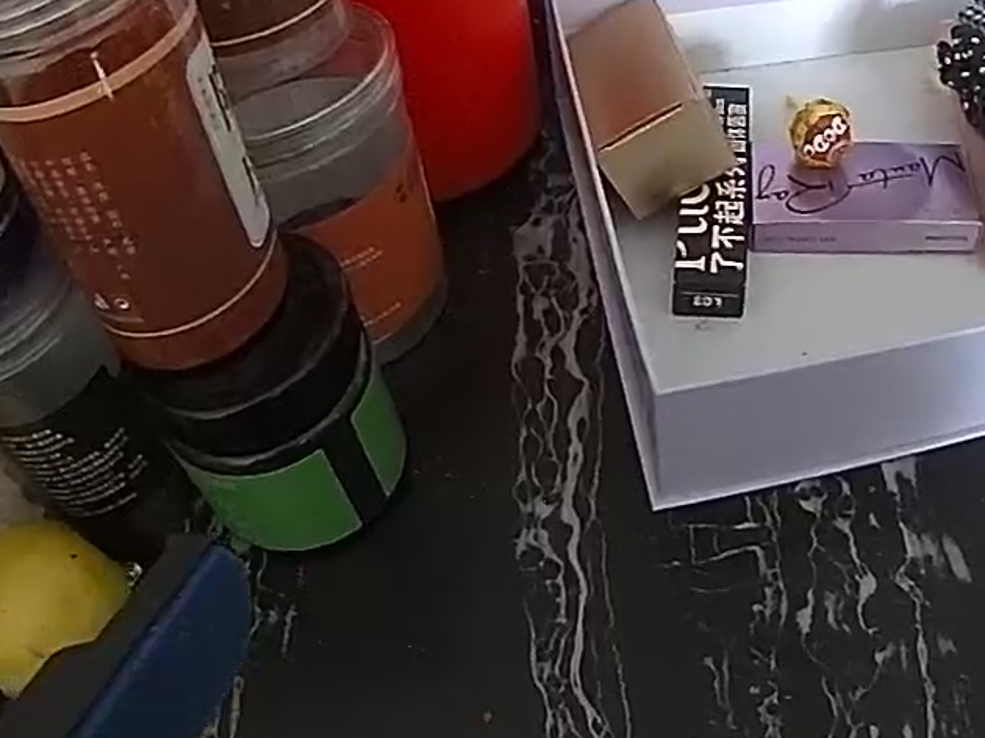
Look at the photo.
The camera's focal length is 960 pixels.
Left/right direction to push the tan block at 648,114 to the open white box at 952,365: right.
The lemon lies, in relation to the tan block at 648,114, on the left side of it in the image.
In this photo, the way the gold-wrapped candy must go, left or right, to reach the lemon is left.
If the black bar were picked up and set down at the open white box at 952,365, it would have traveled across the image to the right.
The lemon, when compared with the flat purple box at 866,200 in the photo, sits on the left.
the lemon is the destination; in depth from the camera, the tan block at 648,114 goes closer
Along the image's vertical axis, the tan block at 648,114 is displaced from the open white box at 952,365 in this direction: up.
